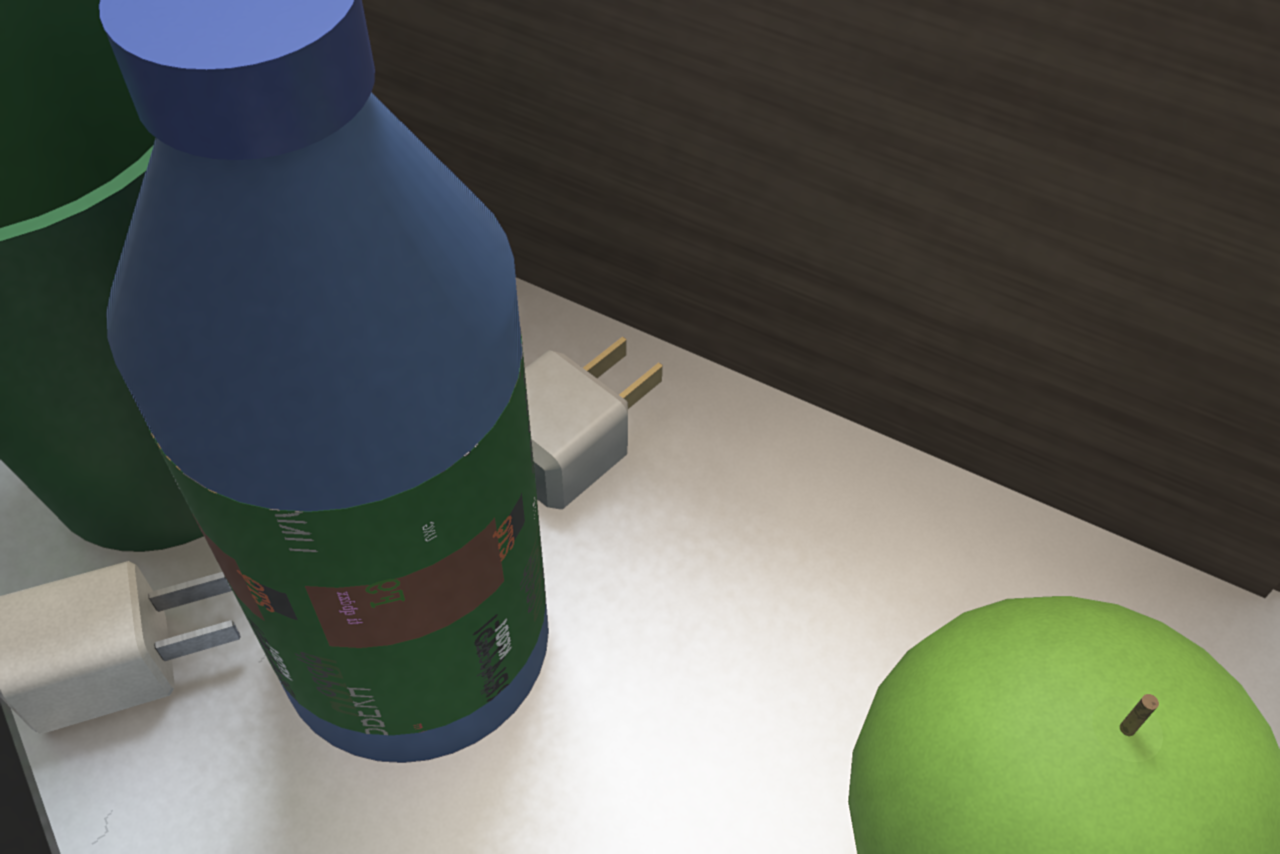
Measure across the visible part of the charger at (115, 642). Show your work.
Actual size ≈ 3.0 cm
Endpoints: (96, 570), (133, 705)
Apparent size = √((133 − 96)² + (705 − 570)²) = 140 px
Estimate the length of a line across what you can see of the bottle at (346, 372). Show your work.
Actual size ≈ 5.7 cm
Endpoints: (131, 393), (523, 356)
Apparent size = √((523 − 131)² + (393 − 356)²) = 394 px
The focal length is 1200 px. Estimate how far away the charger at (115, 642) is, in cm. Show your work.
Depth = focal length × actual size ÷ apparent size = 1200 × 3.0 ÷ 140 = 25.7 cm
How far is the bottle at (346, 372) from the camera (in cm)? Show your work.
Depth = focal length × actual size ÷ apparent size = 1200 × 5.7 ÷ 394 = 17.4 cm
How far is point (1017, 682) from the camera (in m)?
0.20
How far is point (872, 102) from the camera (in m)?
0.24
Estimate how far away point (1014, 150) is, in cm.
23.0
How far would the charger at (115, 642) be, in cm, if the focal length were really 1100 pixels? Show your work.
Depth = focal length × actual size ÷ apparent size = 1100 × 3.0 ÷ 140 = 23.6 cm
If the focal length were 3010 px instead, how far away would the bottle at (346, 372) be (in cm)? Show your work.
Depth = focal length × actual size ÷ apparent size = 3010 × 5.7 ÷ 394 = 43.5 cm
